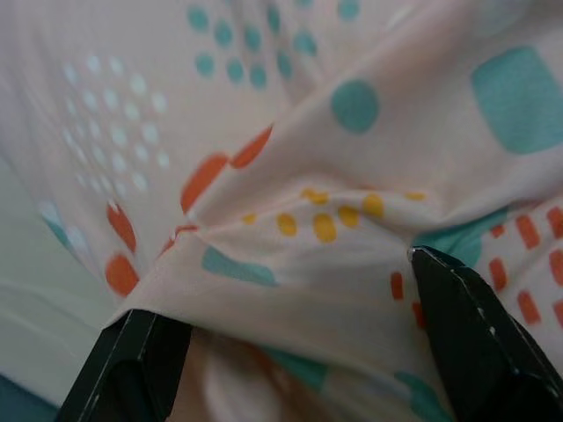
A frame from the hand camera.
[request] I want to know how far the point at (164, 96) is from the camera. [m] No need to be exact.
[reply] Roughly 0.13 meters.
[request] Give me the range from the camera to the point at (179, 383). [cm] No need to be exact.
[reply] Roughly 9 centimeters.
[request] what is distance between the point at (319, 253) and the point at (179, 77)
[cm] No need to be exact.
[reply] Roughly 8 centimeters.
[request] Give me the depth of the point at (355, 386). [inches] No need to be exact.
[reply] Roughly 4 inches.
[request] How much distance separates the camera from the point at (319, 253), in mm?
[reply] Roughly 93 millimeters.
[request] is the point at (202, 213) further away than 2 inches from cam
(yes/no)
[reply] Yes.
